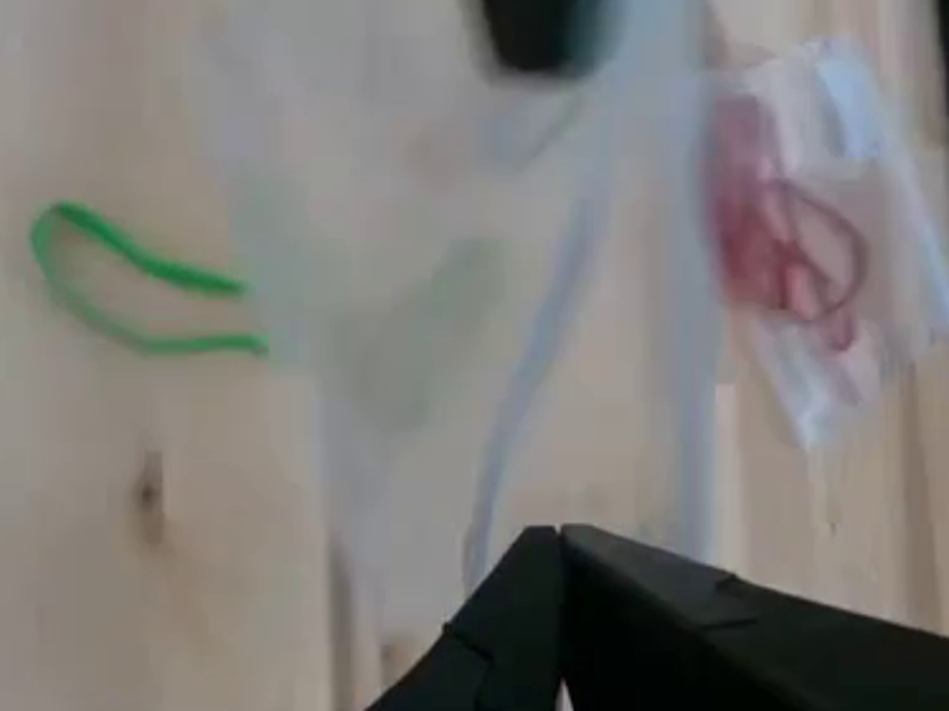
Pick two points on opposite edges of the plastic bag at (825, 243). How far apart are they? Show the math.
Real size ≈ 16.0 cm
Endpoints: (756, 66), (882, 387)
Size in pixels = sqrt((882 - 756)^2 + (387 - 66)^2) = 345 px
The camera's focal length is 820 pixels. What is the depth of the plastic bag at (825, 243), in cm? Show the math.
Distance = focal length * real size / size in pixels = 820 * 16.0 / 345 = 38.0 cm
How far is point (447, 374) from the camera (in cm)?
27.1
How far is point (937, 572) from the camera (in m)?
0.395
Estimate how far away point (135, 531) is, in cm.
21.9
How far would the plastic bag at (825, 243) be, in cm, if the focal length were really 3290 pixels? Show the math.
Distance = focal length * real size / size in pixels = 3290 * 16.0 / 345 = 152.6 cm
